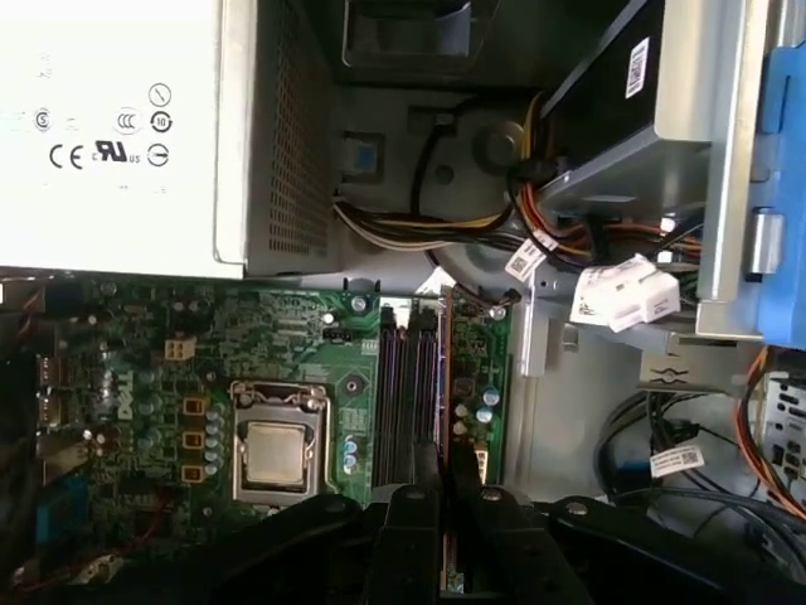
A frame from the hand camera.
A grasp on the square metal processor socket at [275, 444] requires a jaw opening of about 30 mm.
From the viewpoint of this photo, the square metal processor socket at [275, 444] is 262 mm away.
In this image, the depth of the power supply box at [166, 125] is roughly 114 mm.
